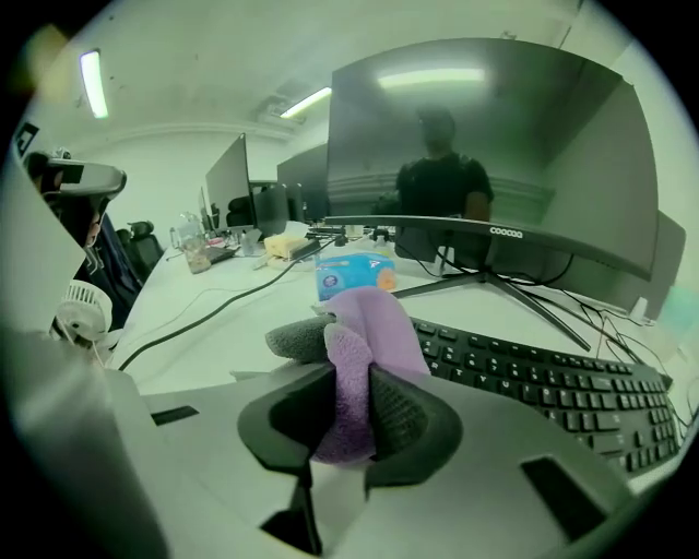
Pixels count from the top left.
Question: Can you tell how far the spot at pixel <460, 305> is from the camera, in mm?
Answer: around 234 millimetres

Question: Of the spot at pixel <475, 261> and the spot at pixel <435, 316>, which lies nearer to the camera?
Answer: the spot at pixel <435, 316>

Question: Of the spot at pixel <357, 373> and the spot at pixel <264, 348>, is the latter farther from the camera?
Answer: yes

Question: If I drew a straight line from the spot at pixel <435, 316> to the spot at pixel <475, 261>, how long would it be, in mm?
Answer: around 204 millimetres

